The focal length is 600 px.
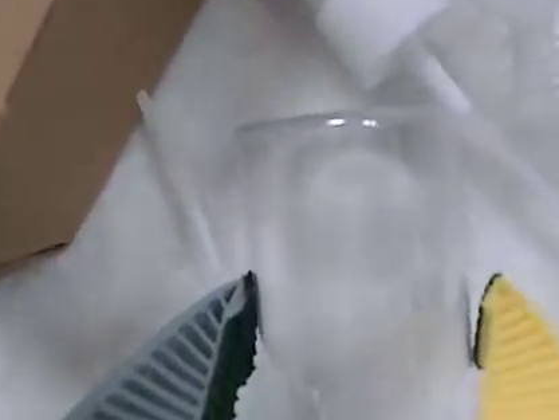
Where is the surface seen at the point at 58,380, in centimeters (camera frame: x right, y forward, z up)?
(-5.6, 15.8, -4.3)

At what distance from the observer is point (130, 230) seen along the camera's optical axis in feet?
0.489

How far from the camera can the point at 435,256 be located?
13.3cm

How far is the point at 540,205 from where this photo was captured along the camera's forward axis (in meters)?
0.127

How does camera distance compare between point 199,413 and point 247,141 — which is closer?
point 199,413

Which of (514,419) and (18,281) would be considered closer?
(514,419)

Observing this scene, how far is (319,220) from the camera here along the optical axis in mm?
137

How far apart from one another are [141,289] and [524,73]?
0.101m

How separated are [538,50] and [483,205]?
0.034 m

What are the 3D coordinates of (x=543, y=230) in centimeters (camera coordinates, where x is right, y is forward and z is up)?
(5.7, 12.7, -0.4)

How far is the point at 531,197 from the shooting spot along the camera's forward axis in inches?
5.01

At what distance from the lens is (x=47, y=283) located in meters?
0.155

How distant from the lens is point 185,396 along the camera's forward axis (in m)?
0.096

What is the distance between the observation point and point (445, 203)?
0.132 metres

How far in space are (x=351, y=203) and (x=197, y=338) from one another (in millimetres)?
49

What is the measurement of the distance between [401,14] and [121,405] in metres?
0.086

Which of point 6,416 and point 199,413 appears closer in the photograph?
point 199,413
